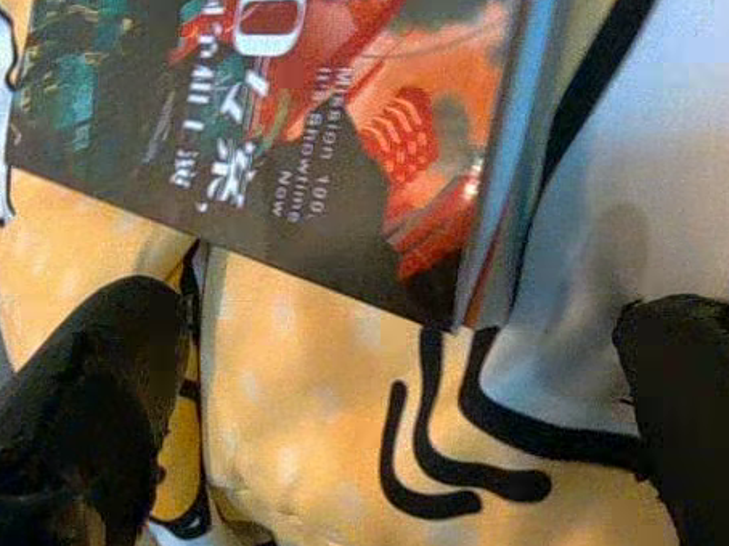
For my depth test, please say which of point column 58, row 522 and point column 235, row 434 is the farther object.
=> point column 235, row 434
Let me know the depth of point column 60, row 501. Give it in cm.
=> 6.1 cm
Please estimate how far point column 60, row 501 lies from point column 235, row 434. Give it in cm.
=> 13.9 cm
